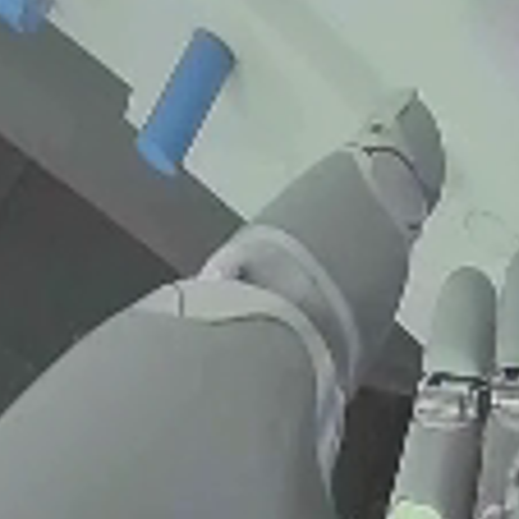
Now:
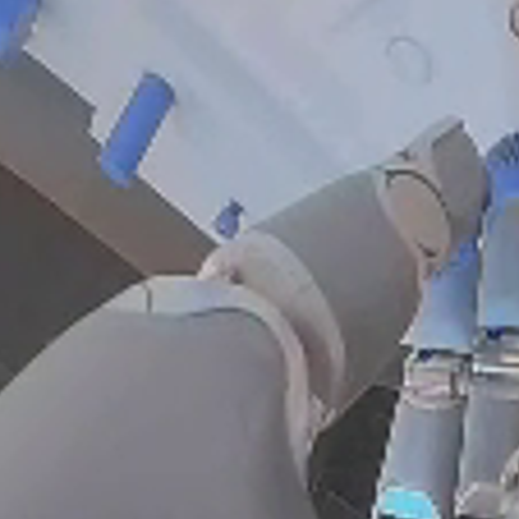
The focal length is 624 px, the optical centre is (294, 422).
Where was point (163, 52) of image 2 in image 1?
[222, 6]
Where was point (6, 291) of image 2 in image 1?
[38, 291]
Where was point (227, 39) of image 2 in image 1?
out of view
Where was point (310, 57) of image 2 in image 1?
out of view
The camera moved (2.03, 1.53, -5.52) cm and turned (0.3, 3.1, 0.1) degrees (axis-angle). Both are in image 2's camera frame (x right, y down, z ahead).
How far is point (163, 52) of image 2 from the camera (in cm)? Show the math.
Same point in image 1: (222, 6)
Lens distortion: too large to triangulate
Depth by eye ~ 24.3 cm
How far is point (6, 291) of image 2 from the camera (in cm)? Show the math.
Same point in image 1: (38, 291)
Lens distortion: too large to triangulate
Depth by eye ~ 119.6 cm
